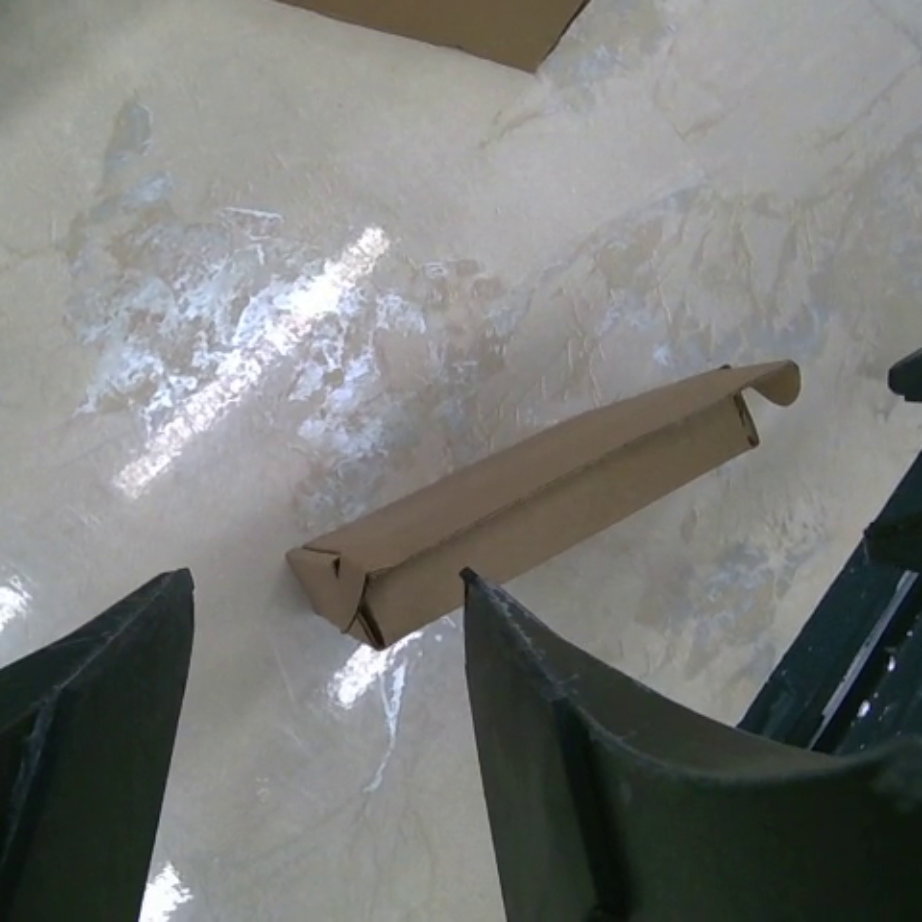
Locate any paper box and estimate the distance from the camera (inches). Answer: <548, 504>, 7.7 inches
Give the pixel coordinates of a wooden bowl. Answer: I don't see a wooden bowl.
